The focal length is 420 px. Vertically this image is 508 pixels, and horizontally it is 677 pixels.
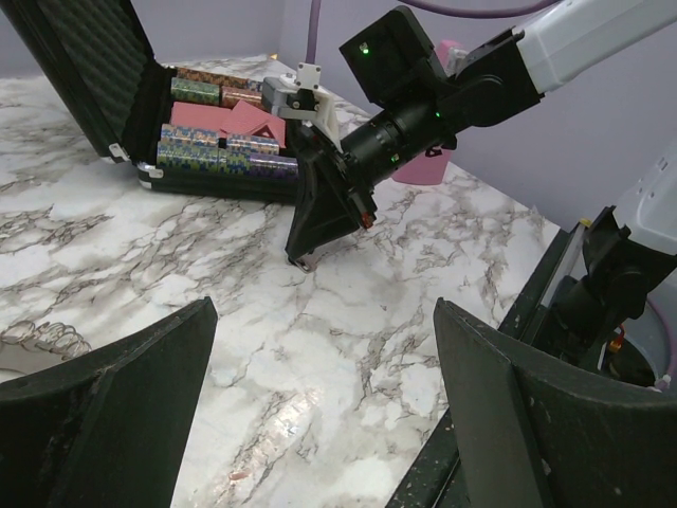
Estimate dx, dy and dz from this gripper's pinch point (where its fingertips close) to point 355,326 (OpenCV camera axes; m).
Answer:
(0.021, 0.049, 0.265)

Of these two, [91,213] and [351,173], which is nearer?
[351,173]

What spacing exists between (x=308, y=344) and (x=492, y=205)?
0.447 meters

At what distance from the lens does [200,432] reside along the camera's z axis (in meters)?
0.299

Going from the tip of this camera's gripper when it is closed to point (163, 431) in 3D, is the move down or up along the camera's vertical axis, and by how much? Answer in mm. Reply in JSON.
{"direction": "down", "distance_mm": 26}

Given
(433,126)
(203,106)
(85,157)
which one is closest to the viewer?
(433,126)

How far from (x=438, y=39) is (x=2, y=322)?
74.9 cm

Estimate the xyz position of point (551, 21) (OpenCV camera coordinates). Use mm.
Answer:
(160, -180, 312)

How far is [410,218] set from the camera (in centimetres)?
58.7

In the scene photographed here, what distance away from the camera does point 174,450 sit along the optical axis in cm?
11.4

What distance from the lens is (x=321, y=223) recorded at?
0.419 meters

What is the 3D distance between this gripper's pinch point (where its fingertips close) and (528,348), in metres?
0.072

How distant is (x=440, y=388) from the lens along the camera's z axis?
0.387m

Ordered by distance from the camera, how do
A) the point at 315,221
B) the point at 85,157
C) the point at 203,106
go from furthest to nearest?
the point at 203,106
the point at 85,157
the point at 315,221

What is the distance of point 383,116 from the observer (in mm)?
388

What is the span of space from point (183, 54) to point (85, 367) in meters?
0.833

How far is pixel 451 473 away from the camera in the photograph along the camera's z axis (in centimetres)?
33.1

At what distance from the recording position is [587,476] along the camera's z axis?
6.0cm

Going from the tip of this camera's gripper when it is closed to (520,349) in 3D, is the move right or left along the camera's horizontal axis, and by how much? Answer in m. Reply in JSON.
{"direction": "right", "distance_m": 0.049}

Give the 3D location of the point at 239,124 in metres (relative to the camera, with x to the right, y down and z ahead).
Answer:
(-0.144, -0.190, 0.582)

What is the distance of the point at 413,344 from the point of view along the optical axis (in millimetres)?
418

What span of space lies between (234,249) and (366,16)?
602mm

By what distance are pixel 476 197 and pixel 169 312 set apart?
52.2 cm

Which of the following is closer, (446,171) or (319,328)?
(319,328)

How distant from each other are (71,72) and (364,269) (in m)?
0.343

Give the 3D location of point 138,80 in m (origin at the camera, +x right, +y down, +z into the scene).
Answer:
(-0.279, -0.244, 0.563)

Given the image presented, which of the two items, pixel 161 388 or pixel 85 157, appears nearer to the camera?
pixel 161 388
